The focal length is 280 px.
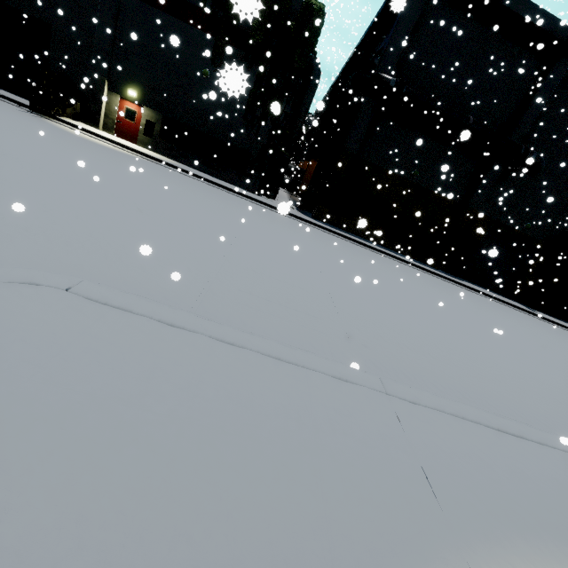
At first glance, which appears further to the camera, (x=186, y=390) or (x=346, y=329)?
(x=346, y=329)

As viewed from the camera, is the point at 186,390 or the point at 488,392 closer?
the point at 186,390

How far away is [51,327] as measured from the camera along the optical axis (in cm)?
277

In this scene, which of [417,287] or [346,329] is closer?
[346,329]

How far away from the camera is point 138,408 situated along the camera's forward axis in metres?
2.37

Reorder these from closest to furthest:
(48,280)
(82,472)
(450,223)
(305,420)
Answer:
(82,472) → (305,420) → (48,280) → (450,223)

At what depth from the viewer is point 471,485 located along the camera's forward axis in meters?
3.07

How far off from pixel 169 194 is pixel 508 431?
38.5 ft

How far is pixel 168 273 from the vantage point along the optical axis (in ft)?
17.2

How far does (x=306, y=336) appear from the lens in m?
5.13

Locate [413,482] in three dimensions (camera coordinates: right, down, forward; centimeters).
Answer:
(126, 194, 278)

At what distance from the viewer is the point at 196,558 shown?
167cm

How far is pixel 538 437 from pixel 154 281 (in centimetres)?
667

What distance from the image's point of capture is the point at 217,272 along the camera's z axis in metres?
6.18

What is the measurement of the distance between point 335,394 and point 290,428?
933 millimetres

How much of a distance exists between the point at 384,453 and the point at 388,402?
0.93 m

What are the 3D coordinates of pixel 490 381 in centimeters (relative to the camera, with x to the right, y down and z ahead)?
(484, 228, 666)

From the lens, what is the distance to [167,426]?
232 cm

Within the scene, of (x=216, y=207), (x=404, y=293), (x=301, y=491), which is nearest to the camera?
(x=301, y=491)

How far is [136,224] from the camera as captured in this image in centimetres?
684

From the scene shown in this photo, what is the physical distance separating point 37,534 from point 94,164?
12231 mm

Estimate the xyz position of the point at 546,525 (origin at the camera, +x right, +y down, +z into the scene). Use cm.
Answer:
(273, 252, 296)

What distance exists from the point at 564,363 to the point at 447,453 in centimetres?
1240
